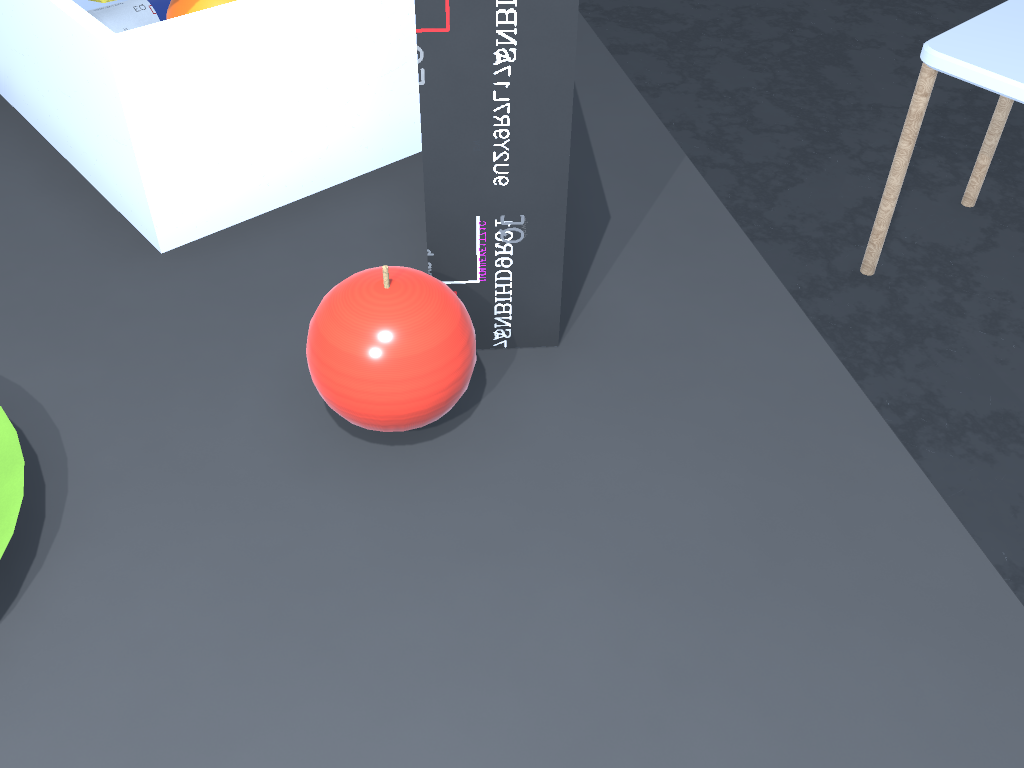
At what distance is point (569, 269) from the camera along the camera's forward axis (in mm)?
555

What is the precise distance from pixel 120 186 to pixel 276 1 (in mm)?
137

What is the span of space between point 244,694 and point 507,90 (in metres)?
0.254

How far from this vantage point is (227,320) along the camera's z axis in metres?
0.518

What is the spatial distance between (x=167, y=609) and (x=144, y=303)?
19.8 centimetres

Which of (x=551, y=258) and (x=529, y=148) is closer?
(x=529, y=148)

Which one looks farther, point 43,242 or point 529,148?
point 43,242

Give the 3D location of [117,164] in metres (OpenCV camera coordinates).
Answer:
(-0.215, -0.120, 0.551)

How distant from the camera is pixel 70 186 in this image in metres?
0.610

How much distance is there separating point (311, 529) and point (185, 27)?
0.263 metres

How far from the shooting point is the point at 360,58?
0.578 m

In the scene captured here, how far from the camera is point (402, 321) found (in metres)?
0.416

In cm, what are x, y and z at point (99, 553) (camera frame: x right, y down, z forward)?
(-16.6, 6.8, 40.7)

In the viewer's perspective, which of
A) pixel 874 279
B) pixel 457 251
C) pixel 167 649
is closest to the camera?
pixel 167 649

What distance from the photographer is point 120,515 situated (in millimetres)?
422

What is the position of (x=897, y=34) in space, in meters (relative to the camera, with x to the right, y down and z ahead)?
(1.081, -0.980, 2.834)

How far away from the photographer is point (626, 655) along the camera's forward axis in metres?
0.376

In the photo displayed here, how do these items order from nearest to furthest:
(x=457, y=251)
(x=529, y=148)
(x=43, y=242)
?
(x=529, y=148) → (x=457, y=251) → (x=43, y=242)

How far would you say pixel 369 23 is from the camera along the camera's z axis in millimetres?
570

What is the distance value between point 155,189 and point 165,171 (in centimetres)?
1.1

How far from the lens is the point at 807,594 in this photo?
0.397 metres

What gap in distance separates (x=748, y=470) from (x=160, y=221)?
0.337 m
